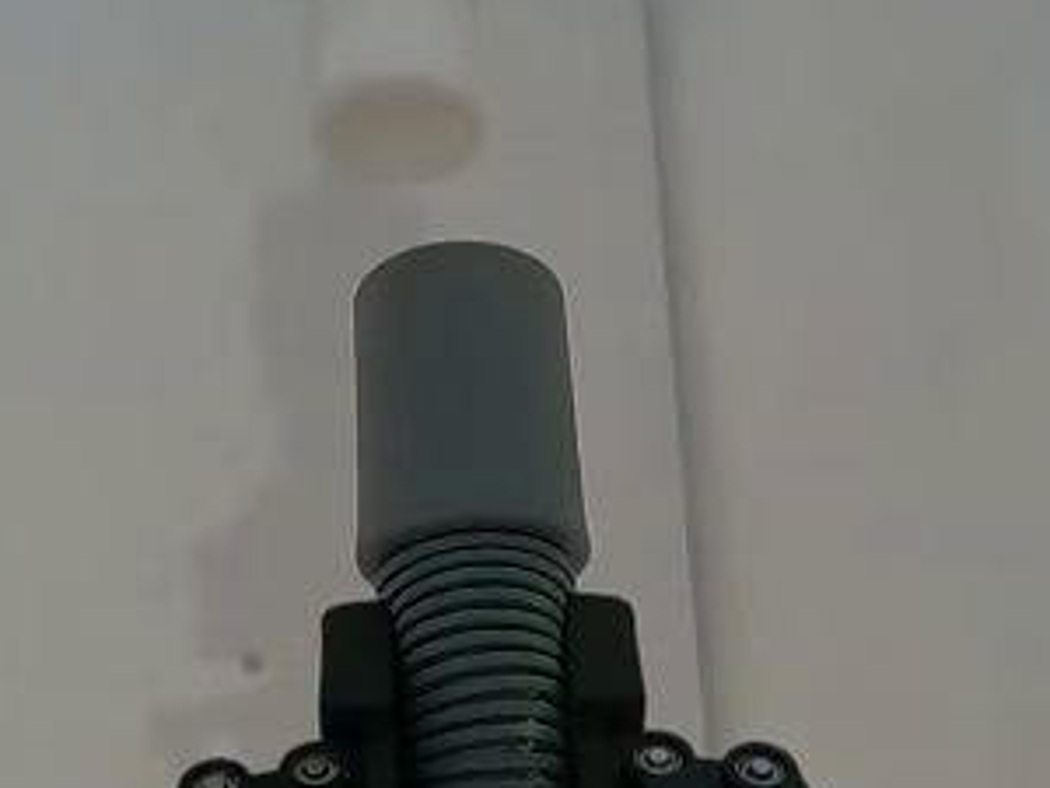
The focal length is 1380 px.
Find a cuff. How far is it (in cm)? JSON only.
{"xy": [463, 404], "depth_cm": 17.3}
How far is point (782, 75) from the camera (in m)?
0.435
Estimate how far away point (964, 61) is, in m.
0.382
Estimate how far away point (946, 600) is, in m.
0.383
